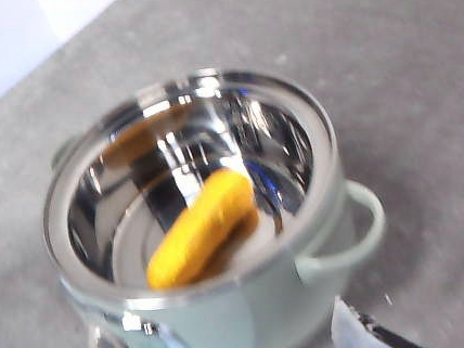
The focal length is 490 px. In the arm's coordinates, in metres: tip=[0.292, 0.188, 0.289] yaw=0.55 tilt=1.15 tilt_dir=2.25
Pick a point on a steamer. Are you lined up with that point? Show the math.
Steamer: pixel (215, 239)
Spot straight below the gripper: below the picture
Offset right in the picture ≈ -0.016 m
Offset up in the picture ≈ 0.198 m
Picture right, in the arm's axes = (cos(yaw), sin(yaw)) = (cos(0.55), sin(0.55)) = (0.853, 0.523)
Picture up, in the arm's axes = (-sin(yaw), cos(yaw)) = (-0.523, 0.853)
Move = offset right × picture right + offset up × picture up = -0.016 × (0.853, 0.523) + 0.198 × (-0.523, 0.853) = (-0.117, 0.161) m
Target = tip + move = (0.292, 0.188) + (-0.117, 0.161) = (0.175, 0.349) m
Length of the move = √((-0.117)² + 0.161²) = 0.199 m
Lined up (within 0.02 m)? 0.199 ≥ 0.02, so no
